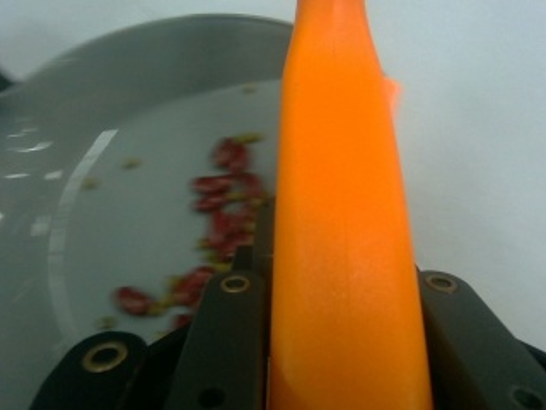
Q1. Is the surface at <367, 132> in excess of 20 cm from the lens?
A: No B: Yes
A1. A

Q2. Is the surface at <38, 322> in excess of 6 cm from the lens?
A: No B: Yes
A2. B

Q3. Is the surface at <449, 62> in excess of 9.9 cm from the lens?
A: Yes B: No
A3. A

Q4. Is the surface at <482, 340> in excess of 9 cm from the lens?
A: No B: Yes
A4. A

Q5. Is the surface at <191, 214> in excess of 30 cm from the lens?
A: Yes B: No
A5. B

Q6. Is the surface at <446, 103> in excess of 40 cm from the lens?
A: No B: Yes
A6. A

Q7. Guess how far the surface at <500, 45> is from the lens.
A: 17.9 cm B: 11.0 cm
A7. A

